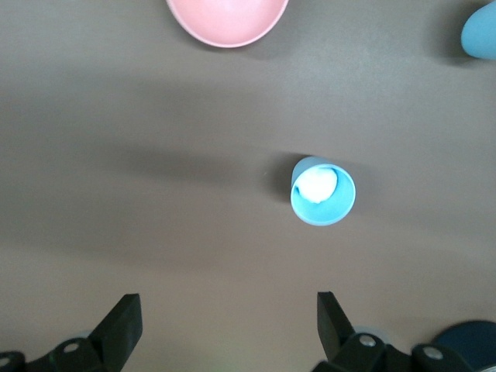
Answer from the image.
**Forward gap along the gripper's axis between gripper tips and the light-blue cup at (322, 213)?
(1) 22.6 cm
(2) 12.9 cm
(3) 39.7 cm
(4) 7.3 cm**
1

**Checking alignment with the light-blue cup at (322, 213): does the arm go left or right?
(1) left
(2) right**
2

